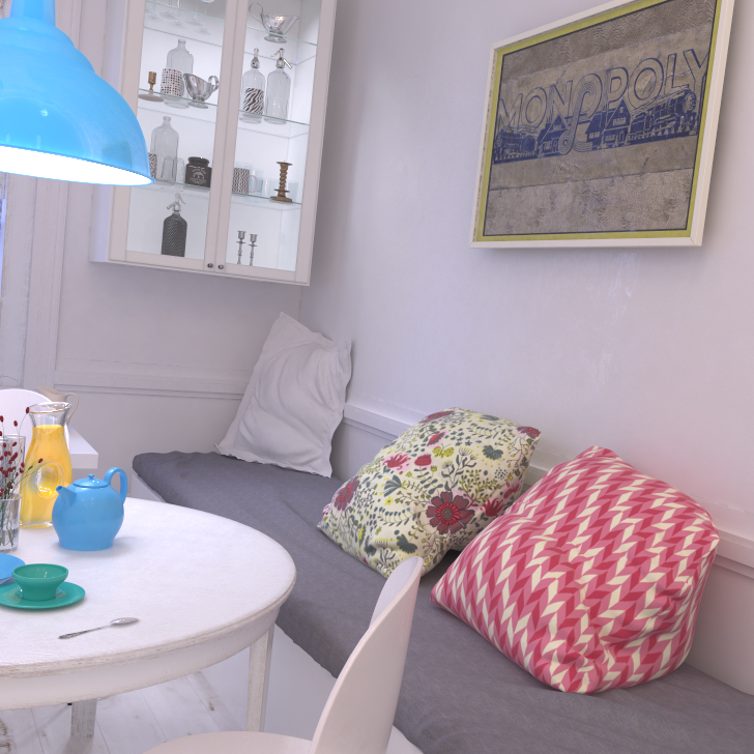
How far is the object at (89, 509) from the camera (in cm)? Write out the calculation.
Endpoints: (90, 475), (90, 550)
Actual size ≈ 15.6 cm
Apparent size = 550 − 475 = 75 px
Focal length ≈ 920 px
Depth = focal length × actual size / apparent size = 920 × 15.6 / 75 = 191.4 cm
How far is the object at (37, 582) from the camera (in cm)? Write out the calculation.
Endpoints: (12, 576), (67, 576)
Actual size ≈ 9.3 cm
Apparent size = 67 − 12 = 55 px
Depth = focal length × actual size / apparent size = 920 × 9.3 / 55 = 155.6 cm
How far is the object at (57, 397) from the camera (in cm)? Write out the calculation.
Endpoints: (38, 386), (68, 424)
Actual size ≈ 16.9 cm
Apparent size = √((68 − 38)² + (424 − 386)²) = 48 px
Depth = focal length × actual size / apparent size = 920 × 16.9 / 48 = 323.9 cm
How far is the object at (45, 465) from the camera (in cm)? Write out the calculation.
Endpoints: (46, 402), (45, 526)
Actual size ≈ 27.0 cm
Apparent size = √((46 − 45)² + (526 − 402)²) = 124 px
Depth = focal length × actual size / apparent size = 920 × 27.0 / 124 = 200.3 cm
